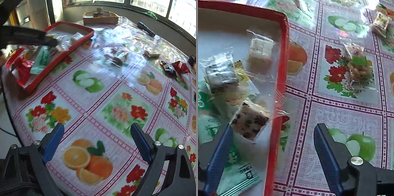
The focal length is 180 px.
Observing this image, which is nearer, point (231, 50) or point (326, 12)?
point (231, 50)

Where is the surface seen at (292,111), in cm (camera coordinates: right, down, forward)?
(-0.4, 1.8, 22.3)

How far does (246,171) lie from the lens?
16.9 centimetres

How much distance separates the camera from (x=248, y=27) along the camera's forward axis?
23.6cm

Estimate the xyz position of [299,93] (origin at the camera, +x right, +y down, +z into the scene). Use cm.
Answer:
(0.5, -0.5, 23.7)

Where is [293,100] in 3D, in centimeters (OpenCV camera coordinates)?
(-0.4, 0.3, 23.0)

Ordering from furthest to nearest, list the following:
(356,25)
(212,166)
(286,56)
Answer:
1. (356,25)
2. (286,56)
3. (212,166)

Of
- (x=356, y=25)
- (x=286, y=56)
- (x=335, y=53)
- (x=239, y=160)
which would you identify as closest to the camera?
(x=239, y=160)

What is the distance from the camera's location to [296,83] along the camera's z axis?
0.242 m

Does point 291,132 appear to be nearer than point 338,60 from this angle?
Yes

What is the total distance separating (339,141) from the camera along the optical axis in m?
0.217

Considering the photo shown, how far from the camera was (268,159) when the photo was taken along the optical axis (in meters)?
0.170

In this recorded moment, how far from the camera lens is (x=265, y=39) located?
21.8 centimetres

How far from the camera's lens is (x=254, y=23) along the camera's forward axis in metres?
0.239

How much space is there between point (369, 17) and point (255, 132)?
1.198 ft

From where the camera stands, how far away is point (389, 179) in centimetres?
7.2

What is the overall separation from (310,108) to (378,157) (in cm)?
11.8

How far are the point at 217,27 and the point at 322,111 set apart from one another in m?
0.192

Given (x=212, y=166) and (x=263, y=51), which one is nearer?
(x=212, y=166)

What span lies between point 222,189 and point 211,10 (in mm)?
243

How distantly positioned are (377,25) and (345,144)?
25.6cm

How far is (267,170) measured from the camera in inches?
6.44

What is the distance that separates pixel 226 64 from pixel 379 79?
0.786ft
